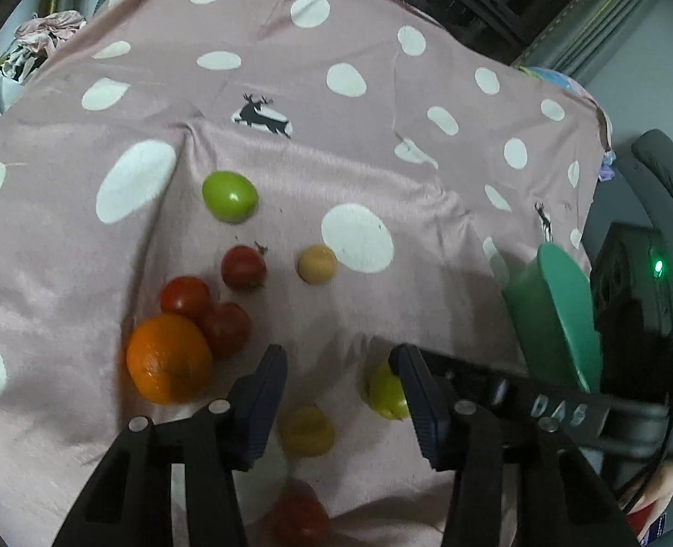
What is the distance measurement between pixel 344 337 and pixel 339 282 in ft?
0.140

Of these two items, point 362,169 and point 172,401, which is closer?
point 172,401

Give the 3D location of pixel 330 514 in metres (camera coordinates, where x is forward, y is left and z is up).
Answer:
(0.115, 0.005, -0.131)

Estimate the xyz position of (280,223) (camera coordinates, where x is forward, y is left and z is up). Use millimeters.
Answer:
(214, 43, 38)

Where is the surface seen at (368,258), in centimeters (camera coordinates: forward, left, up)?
(23.2, -2.6, 1.2)

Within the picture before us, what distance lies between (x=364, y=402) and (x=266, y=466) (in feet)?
0.235

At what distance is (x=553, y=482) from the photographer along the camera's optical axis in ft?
0.126

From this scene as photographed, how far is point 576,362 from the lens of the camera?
15.2cm

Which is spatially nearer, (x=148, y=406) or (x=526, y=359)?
(x=148, y=406)

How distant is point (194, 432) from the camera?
2.46 inches

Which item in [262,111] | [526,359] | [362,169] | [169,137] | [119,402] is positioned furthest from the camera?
[262,111]

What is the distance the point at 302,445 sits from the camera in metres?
0.121

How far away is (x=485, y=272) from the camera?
243 mm

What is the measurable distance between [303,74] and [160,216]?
329 millimetres

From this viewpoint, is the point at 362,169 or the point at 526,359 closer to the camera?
the point at 526,359

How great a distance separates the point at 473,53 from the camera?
0.447 meters

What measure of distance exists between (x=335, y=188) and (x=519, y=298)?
0.196 m

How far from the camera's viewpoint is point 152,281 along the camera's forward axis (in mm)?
134

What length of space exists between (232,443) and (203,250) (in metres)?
0.137

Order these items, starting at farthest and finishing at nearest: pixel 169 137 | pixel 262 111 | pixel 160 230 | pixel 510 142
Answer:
pixel 510 142, pixel 262 111, pixel 169 137, pixel 160 230

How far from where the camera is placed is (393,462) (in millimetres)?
147

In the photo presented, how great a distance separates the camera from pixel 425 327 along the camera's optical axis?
214 mm

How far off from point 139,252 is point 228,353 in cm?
7.2
